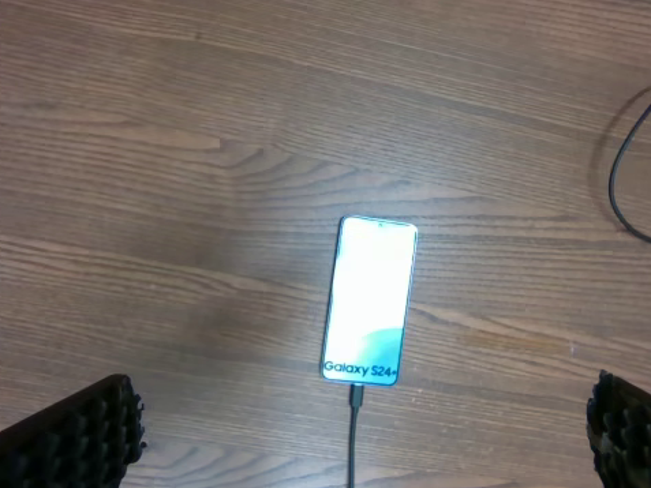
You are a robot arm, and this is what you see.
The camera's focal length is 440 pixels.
**The spot at pixel (255,177) — depth? Answer in a sentence.**
The camera sees the spot at pixel (255,177) at a depth of 16.7in.

**The spot at pixel (152,261) — depth? Answer in a sentence.**
The camera sees the spot at pixel (152,261) at a depth of 16.3in.

**The spot at pixel (586,105) — depth? Answer in a sentence.**
The camera sees the spot at pixel (586,105) at a depth of 18.1in.

**The spot at pixel (53,29) — depth? Answer in a sentence.**
The camera sees the spot at pixel (53,29) at a depth of 16.2in.

**The spot at pixel (262,48) — depth? Answer in a sentence.**
The camera sees the spot at pixel (262,48) at a depth of 16.9in.

**The spot at pixel (94,267) — depth? Answer in a sentence.**
The camera sees the spot at pixel (94,267) at a depth of 16.1in.

**How far off is the spot at pixel (403,438) from whoever took this picture? Answer in a sentence.**
Seen from the camera, the spot at pixel (403,438) lies at a depth of 17.0in.

